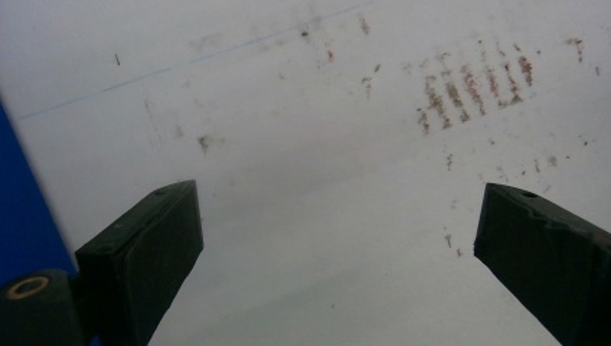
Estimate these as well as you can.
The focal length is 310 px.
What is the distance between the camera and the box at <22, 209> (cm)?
14.8
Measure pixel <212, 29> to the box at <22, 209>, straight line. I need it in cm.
12.6
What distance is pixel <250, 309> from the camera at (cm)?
16.8
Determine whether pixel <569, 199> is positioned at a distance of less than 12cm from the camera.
no
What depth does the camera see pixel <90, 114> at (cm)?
15.4
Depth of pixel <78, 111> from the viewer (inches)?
6.0
